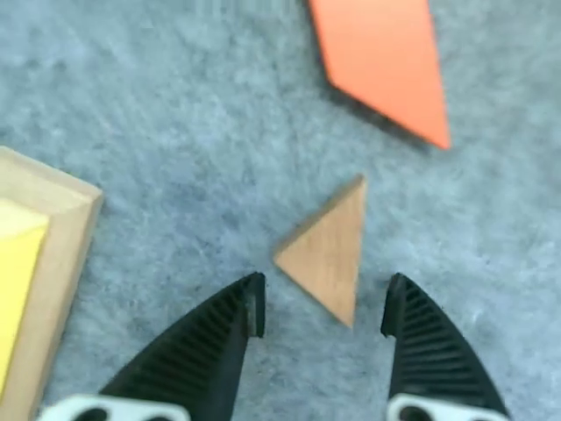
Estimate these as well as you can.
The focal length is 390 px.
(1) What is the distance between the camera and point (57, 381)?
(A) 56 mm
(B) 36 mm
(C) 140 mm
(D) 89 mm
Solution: C
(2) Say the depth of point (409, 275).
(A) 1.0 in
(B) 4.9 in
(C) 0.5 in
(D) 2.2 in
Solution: B
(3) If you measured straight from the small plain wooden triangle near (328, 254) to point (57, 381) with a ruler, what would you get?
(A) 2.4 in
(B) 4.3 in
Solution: B
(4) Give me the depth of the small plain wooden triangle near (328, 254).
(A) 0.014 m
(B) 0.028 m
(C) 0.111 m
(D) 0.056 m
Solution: C
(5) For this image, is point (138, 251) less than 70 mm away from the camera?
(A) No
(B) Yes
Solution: A
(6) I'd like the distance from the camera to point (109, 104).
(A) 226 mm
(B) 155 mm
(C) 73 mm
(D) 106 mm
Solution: D
